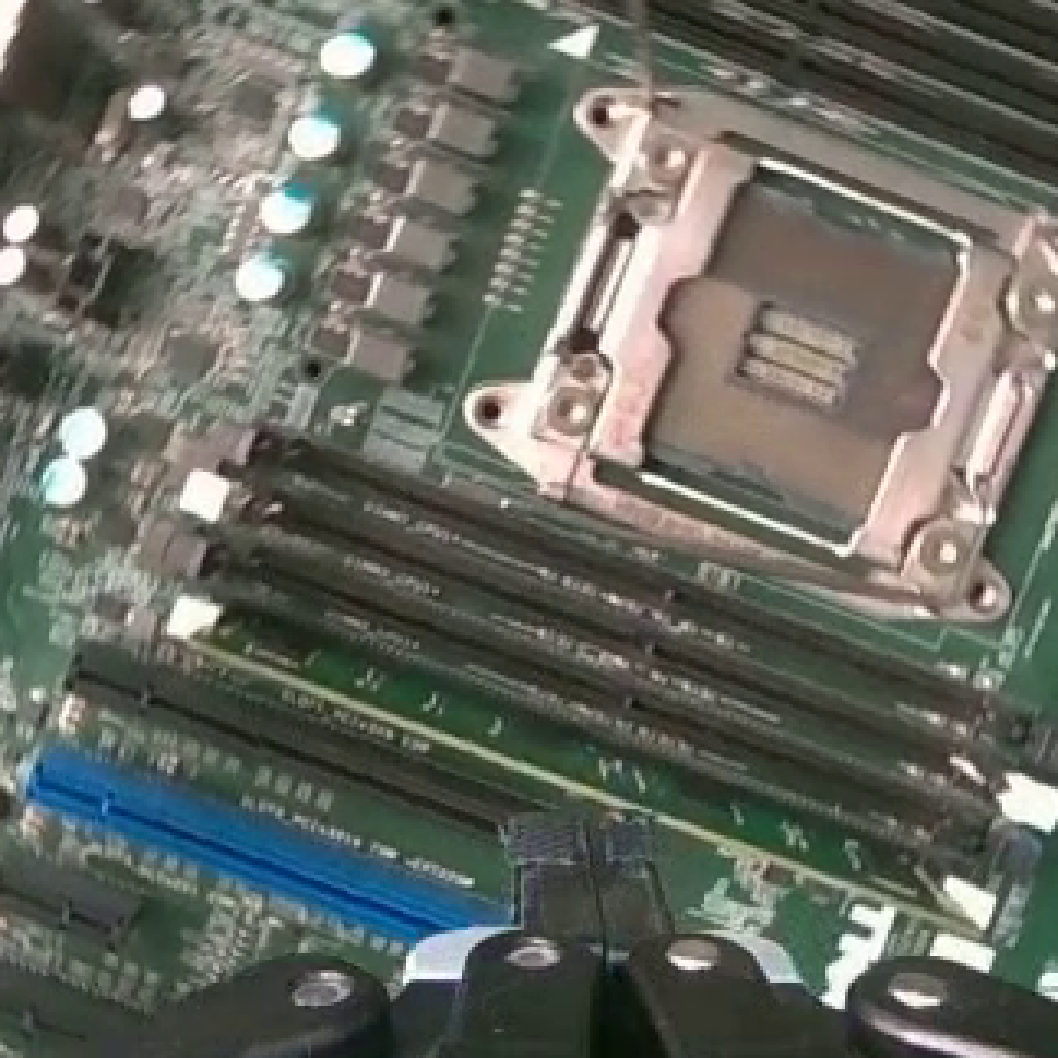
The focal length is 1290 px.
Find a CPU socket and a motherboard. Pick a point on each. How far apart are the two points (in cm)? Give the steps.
CPU socket: pixel (800, 355), depth: about 22.9 cm
Motherboard: pixel (646, 299), depth: about 22.4 cm
Offset across the image: about 2.9 cm
Depth offset = 22.9 - 22.4 = 0.5 cm
Straight-line distance = sqrt(offset across the image^2 + depth offset^2) = sqrt(2.9^2 + 0.5^2) = 2.9 cm
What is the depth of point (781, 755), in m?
0.228
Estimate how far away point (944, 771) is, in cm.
22.7
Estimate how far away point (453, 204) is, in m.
0.224
